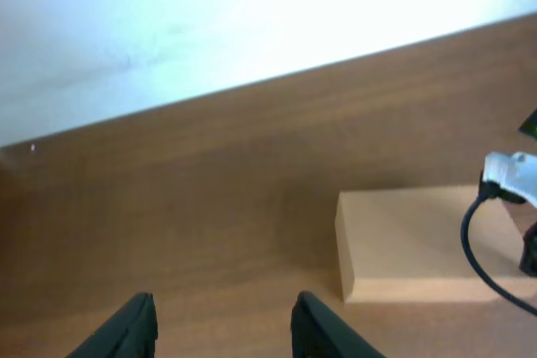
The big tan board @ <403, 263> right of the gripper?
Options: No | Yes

Yes

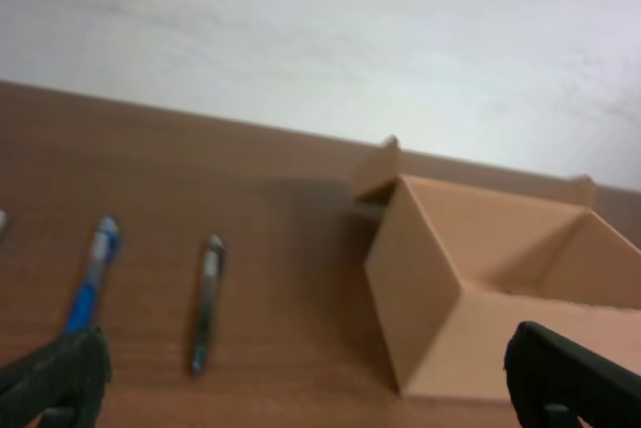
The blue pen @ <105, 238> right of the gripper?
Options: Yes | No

No

